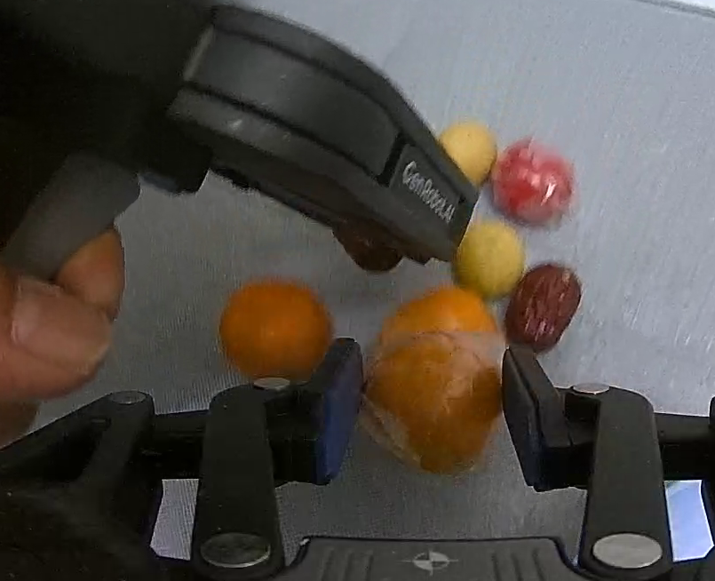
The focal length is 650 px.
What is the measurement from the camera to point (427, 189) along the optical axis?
0.130 meters

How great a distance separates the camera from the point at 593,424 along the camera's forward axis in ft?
0.327

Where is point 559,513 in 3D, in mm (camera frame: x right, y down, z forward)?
(59, 69, 189)

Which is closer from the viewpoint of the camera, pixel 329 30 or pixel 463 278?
pixel 463 278

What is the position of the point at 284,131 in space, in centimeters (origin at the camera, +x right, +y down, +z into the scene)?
(-1.1, -2.3, 9.7)

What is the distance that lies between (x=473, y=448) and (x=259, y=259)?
0.500 feet

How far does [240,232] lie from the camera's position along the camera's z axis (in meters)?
0.280

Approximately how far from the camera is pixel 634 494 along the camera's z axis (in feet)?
0.227

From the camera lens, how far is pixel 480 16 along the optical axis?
0.332m

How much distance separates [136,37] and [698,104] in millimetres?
266

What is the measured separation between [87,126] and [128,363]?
17.2 centimetres

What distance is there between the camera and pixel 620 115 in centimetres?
27.4

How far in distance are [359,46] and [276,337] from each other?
18.5cm

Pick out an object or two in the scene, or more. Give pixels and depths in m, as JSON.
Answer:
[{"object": "wrapped orange fruit", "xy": [435, 402], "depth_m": 0.138}]

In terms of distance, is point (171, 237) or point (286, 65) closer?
point (286, 65)

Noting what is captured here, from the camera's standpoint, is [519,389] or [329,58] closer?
[329,58]

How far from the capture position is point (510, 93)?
0.294m

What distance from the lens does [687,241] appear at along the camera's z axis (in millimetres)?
232
